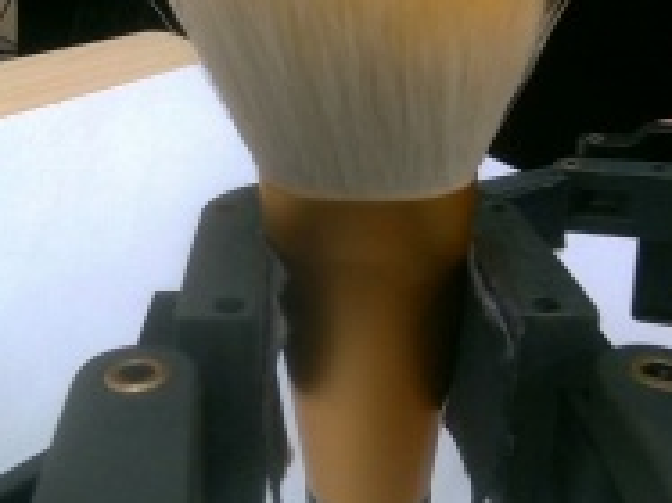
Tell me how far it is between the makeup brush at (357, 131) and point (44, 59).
about 54.1cm
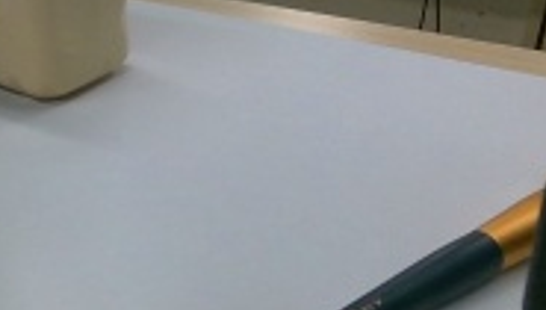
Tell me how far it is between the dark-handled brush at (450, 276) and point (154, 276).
about 10.5cm
